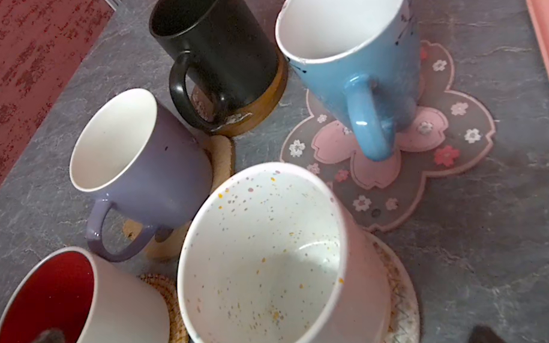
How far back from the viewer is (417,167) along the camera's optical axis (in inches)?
11.10

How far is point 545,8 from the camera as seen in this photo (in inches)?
11.37

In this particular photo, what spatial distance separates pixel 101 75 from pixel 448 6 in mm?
462

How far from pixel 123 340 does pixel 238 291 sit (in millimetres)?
83

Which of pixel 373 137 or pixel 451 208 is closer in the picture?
pixel 373 137

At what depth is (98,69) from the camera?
0.581m

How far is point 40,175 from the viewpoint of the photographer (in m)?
0.513

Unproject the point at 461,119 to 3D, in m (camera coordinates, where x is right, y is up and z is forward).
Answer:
(0.128, 0.035, 0.283)

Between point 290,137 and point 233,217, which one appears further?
point 290,137

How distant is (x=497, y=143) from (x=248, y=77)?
0.198m

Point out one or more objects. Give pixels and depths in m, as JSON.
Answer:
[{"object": "patterned beige round", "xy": [389, 336], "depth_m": 0.243}]

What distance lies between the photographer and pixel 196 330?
19.2 centimetres

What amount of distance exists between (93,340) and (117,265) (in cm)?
13.5

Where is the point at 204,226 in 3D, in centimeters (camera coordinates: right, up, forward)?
(-3.9, -2.7, 22.2)

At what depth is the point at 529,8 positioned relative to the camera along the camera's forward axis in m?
0.283

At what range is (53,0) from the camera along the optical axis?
62.9 cm

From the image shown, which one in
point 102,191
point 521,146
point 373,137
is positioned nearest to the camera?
point 373,137

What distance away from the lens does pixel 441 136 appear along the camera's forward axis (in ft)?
0.932
